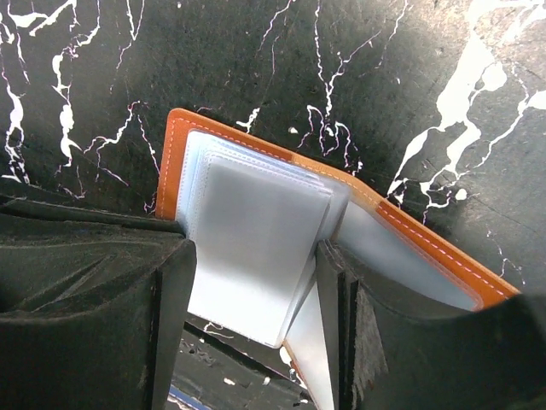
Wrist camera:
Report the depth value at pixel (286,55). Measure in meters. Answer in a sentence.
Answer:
In this image, the depth of pixel (286,55) is roughly 0.130 meters.
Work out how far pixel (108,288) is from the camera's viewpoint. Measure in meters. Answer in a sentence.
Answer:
As far as I can tell, pixel (108,288) is 0.088 meters from the camera.
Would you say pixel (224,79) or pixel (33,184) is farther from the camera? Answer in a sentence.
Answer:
Of pixel (224,79) and pixel (33,184), the more remote from the camera is pixel (33,184).
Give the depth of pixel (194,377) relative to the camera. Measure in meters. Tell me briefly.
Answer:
The image puts pixel (194,377) at a depth of 0.234 meters.
